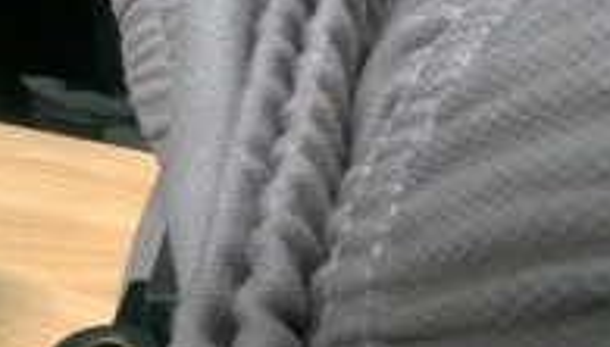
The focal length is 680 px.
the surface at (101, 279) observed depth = 16 inches
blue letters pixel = Not in frame
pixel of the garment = (530, 248)
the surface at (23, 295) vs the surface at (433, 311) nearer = The surface at (433, 311)
